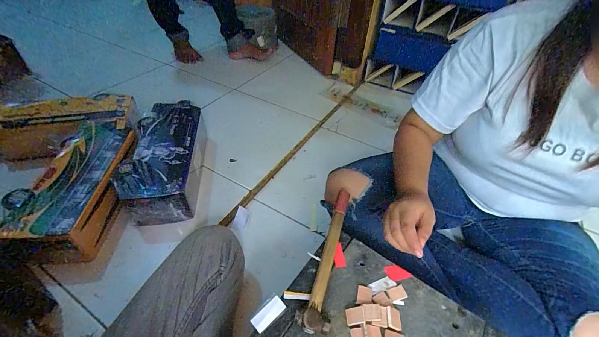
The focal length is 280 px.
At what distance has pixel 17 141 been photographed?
2.430 ft

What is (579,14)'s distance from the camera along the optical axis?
40.1cm

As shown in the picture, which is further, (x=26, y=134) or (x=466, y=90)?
(x=26, y=134)

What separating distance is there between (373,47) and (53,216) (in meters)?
1.153

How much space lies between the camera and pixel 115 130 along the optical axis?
711 millimetres

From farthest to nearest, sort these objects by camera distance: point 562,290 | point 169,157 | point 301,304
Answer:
point 169,157, point 562,290, point 301,304

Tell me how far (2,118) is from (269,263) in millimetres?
791

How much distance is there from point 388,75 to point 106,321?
3.874 ft

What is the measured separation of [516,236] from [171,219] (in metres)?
0.730

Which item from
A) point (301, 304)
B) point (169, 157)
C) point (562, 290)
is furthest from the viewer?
point (169, 157)

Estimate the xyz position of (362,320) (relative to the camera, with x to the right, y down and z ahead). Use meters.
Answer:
(0.081, 0.196, 0.356)

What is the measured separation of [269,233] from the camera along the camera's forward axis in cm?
68.6

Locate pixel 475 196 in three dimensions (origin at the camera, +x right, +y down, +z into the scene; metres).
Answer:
(0.378, 0.060, 0.595)

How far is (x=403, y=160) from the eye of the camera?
1.787 ft

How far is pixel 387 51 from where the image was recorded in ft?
3.607

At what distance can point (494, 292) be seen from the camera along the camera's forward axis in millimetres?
467

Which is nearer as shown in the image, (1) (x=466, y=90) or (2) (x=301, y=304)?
(2) (x=301, y=304)

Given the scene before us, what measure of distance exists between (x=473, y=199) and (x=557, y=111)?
231mm

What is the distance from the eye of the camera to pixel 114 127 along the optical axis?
0.727 metres

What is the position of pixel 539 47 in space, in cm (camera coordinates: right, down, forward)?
(37.7, -19.0, 43.4)

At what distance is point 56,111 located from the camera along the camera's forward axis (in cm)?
76.5

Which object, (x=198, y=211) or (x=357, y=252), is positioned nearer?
(x=357, y=252)

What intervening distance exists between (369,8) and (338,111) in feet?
1.315
